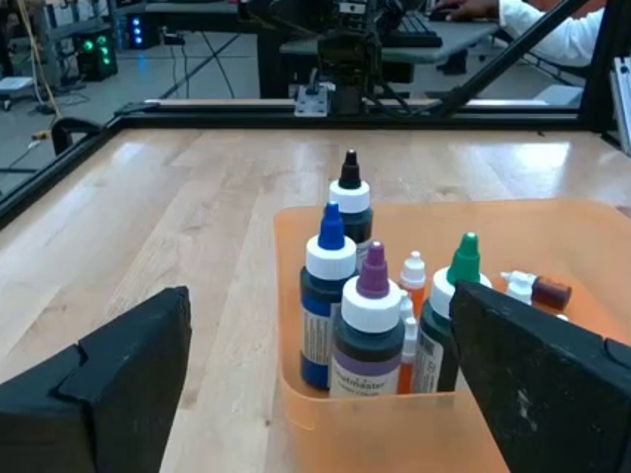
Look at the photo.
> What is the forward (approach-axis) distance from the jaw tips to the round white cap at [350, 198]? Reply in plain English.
The round white cap at [350, 198]: 20.4 centimeters.
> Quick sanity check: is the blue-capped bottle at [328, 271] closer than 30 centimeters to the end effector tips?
yep
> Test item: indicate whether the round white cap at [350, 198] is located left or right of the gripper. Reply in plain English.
That's right.
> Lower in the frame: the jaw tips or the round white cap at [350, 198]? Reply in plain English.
In the frame, the jaw tips appear lower than the round white cap at [350, 198].
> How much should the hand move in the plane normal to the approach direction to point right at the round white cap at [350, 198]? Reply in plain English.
The sideways and vertical offset from the gripper's axis to the round white cap at [350, 198] is 4.1 centimeters to the right and 4.4 centimeters down.
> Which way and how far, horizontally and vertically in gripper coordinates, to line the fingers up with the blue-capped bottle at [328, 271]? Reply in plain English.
Shift 2.0 centimeters to the right and 6.0 centimeters down.
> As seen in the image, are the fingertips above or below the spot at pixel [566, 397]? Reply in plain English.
In the image, the fingertips are above the spot at pixel [566, 397].
